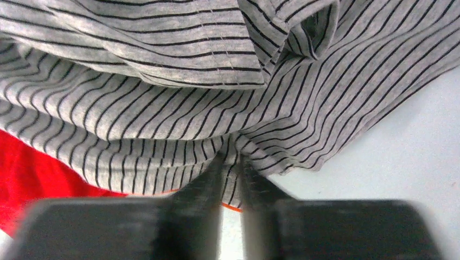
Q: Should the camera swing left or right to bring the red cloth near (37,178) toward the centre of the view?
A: left
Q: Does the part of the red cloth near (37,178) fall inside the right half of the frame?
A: no
